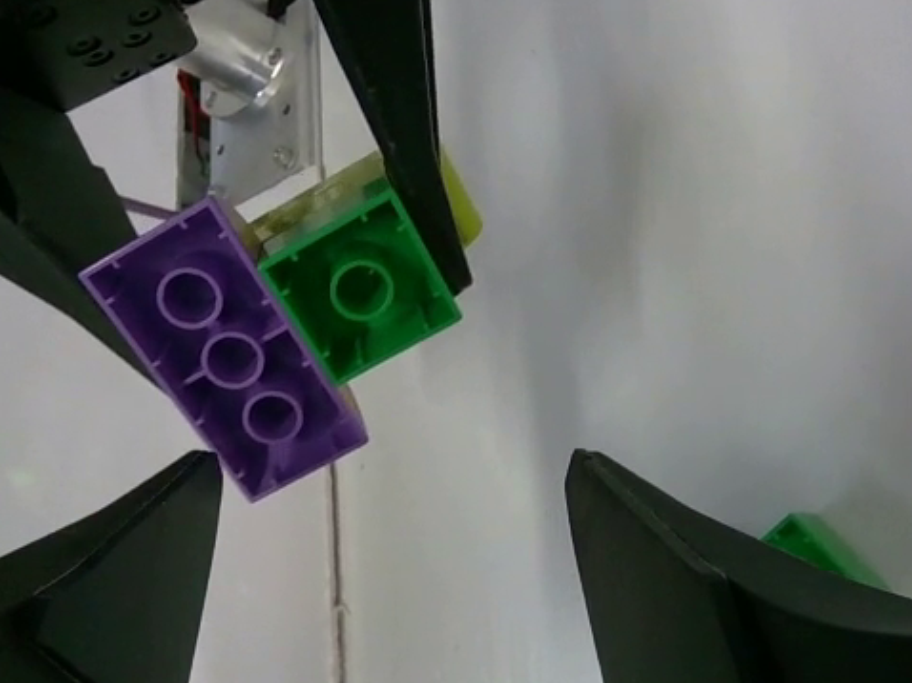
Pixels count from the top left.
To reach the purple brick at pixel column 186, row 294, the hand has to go left.
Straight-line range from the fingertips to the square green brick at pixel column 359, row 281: 1.7 inches.
